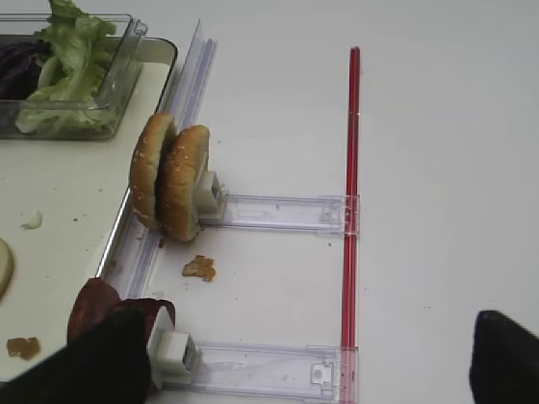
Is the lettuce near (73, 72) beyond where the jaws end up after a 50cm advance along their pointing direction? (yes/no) No
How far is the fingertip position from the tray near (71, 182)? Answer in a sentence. Measured at the fingertips, my distance to the tray near (71, 182) is 37.6cm.
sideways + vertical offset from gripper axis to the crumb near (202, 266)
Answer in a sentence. In gripper coordinates, pointing the fingers straight at the crumb near (202, 266) calls for a shift of 8.4cm left and 10.0cm down.
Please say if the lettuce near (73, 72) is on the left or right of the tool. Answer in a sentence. Horizontally, the lettuce near (73, 72) is offset from the gripper to the left.
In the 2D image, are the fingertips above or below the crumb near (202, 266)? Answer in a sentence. The fingertips appear below the crumb near (202, 266) in the 2D image.
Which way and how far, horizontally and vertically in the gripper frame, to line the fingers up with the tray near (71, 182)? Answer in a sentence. In the tool frame, pointing the fingers straight at the tray near (71, 182) calls for a shift of 21.1cm left and 5.3cm down.
